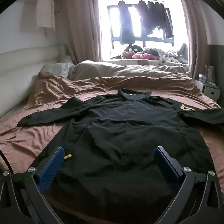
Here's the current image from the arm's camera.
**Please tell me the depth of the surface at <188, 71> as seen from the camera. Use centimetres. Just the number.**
145.0

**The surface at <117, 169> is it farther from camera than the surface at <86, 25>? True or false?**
False

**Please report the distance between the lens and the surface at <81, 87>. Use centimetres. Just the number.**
100.3

